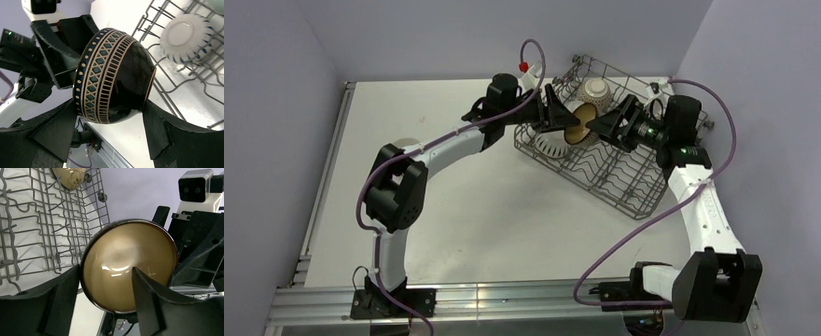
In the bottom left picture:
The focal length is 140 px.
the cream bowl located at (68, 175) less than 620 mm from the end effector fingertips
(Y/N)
Y
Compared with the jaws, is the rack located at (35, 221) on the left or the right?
Left
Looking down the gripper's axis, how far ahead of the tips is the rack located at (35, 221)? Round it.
0.18 m
